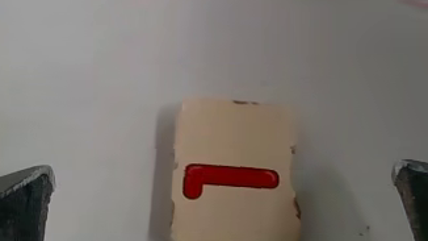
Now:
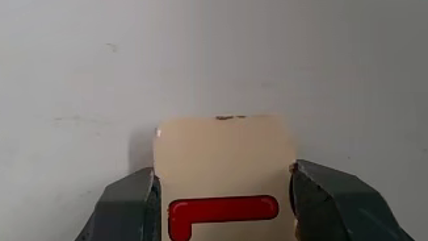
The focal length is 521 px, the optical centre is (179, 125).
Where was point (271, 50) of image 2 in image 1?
[271, 53]
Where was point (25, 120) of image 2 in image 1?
[49, 96]
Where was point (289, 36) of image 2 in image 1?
[288, 42]
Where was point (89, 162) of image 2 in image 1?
[102, 136]
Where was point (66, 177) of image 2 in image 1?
[81, 146]
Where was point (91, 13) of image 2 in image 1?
[114, 10]
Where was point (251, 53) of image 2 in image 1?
[253, 54]
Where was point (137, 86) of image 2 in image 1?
[149, 75]
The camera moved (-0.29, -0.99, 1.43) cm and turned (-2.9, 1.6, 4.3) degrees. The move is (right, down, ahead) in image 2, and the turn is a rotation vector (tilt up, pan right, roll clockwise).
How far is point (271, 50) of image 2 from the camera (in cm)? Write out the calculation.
Match in image 1: (271, 53)
Lens distortion: small
With the camera's turn undone = (271, 53) rotated by (2.9, -1.6, -4.3) degrees = (250, 20)
Shift in y = 20 - 50 = -30 px
Pixels from centre = 20 - 125 = -105 px
Depth = (focal length * move down - pixels from centre * move ahead) / shift = (521 * (-0.99) - (-105) * 1.43) / (-30) = (-515.79 - (-150.15)) / (-30) = -365.64 / (-30) = 12.2 cm
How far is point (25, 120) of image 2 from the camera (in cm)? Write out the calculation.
Match in image 1: (49, 96)
Lens distortion: small
With the camera's turn undone = (49, 96) rotated by (2.9, -1.6, -4.3) degrees = (30, 80)
Shift in y = 80 - 120 = -40 px
Pixels from centre = 80 - 125 = -45 px
Depth = (focal length * move down - pixels from centre * move ahead) / shift = (521 * (-0.99) - (-45) * 1.43) / (-40) = (-515.79 - (-64.35)) / (-40) = -451.44 / (-40) = 11.3 cm
